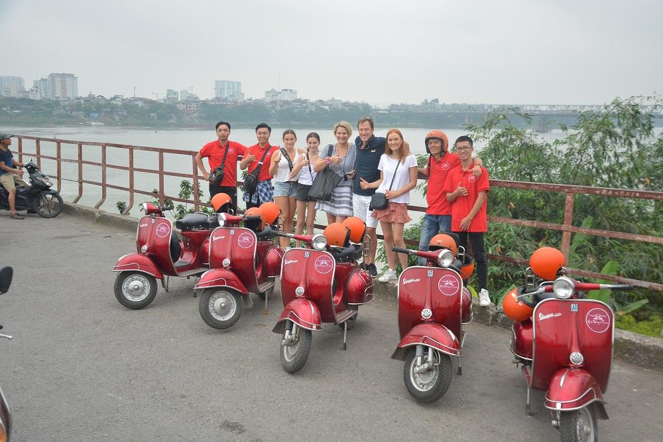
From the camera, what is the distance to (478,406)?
410 cm

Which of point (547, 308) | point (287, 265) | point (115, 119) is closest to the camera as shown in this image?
point (547, 308)

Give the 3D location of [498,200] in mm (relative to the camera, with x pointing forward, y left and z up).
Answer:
(7824, -2125, 257)

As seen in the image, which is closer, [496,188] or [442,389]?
[442,389]

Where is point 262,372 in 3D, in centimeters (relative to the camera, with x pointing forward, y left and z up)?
(455, 51, -112)

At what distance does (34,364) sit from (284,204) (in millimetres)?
3610

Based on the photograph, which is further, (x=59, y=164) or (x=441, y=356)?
(x=59, y=164)

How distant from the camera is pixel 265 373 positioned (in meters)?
4.52

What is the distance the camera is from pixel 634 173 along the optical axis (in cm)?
786

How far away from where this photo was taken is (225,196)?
20.6 feet

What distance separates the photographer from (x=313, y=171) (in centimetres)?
702

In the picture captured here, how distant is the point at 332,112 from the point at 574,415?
9.56 meters

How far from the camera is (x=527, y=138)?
845cm

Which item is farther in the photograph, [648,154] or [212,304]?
[648,154]

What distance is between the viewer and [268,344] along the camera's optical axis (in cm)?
514

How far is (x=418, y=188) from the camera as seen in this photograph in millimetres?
9203

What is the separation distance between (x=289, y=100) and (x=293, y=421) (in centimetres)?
1175

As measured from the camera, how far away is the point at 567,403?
339 cm

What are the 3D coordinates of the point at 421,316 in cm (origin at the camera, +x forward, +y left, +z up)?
(438, -64, -68)

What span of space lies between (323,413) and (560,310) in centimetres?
160

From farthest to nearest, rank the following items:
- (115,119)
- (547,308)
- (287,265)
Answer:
(115,119), (287,265), (547,308)

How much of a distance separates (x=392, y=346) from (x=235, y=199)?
141 inches

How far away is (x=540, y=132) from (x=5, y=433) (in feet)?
25.0
